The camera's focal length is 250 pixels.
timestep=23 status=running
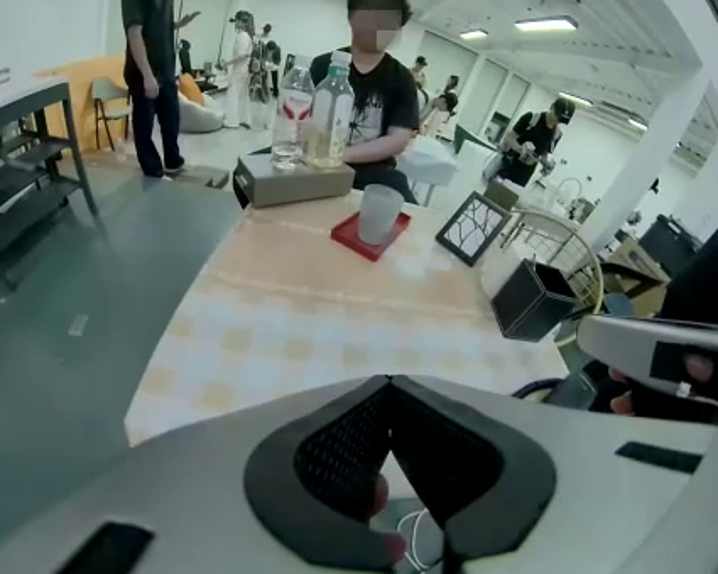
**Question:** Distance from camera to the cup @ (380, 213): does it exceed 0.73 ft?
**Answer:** Yep

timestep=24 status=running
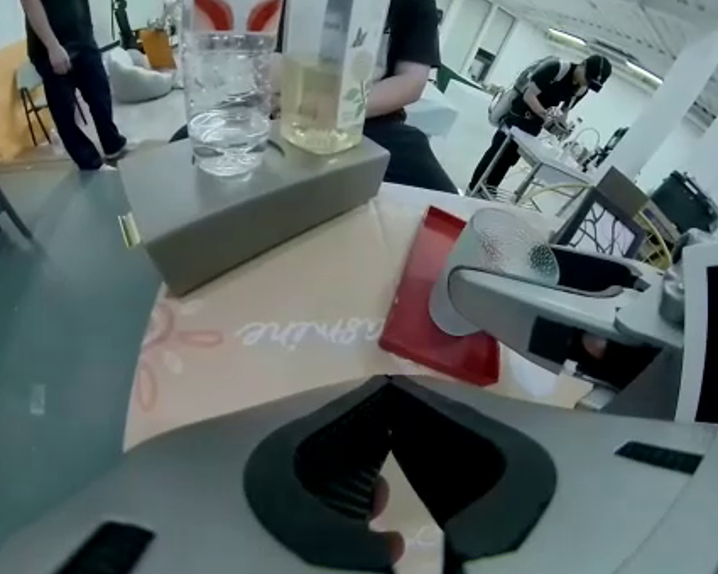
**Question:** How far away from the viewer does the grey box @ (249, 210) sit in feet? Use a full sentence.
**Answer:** The grey box @ (249, 210) lies at roughly 0.6 ft from the camera.

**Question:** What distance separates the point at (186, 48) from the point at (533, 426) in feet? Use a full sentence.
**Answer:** The segment joining the point at (186, 48) and the point at (533, 426) has a length of 0.8 ft.

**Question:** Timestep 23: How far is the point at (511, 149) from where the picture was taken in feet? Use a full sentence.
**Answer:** The point at (511, 149) appears at a camera distance of 5.5 ft.

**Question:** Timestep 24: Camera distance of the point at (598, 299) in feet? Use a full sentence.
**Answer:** Looking through the camera, the point at (598, 299) is about 0.3 ft away.

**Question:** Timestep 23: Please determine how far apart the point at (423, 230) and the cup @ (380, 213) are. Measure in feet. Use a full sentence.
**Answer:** The real-world distance between the point at (423, 230) and the cup @ (380, 213) is approximately 0.6 ft.

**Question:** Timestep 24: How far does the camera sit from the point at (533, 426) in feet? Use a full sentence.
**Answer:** The point at (533, 426) is at a depth of 0.2 ft.

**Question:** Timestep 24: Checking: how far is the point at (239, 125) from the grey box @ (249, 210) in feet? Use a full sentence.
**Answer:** distance from the point at (239, 125) to the grey box @ (249, 210) is roughly 0.2 ft

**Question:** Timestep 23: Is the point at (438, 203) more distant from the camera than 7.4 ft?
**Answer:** Yep

